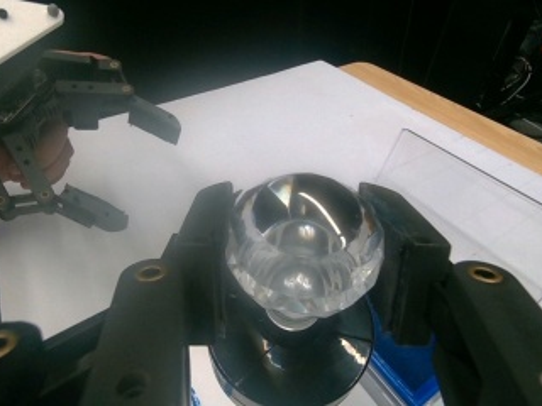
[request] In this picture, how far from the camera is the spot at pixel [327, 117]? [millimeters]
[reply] 477 millimeters.
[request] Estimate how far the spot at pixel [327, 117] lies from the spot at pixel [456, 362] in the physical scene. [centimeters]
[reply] 43.4 centimeters.
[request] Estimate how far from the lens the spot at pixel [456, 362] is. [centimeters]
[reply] 6.8 centimeters.
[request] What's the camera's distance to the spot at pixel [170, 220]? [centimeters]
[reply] 33.8 centimeters.
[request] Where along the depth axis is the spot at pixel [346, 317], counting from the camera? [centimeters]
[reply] 9.3 centimeters.
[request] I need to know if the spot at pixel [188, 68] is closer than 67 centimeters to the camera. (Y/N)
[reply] N.
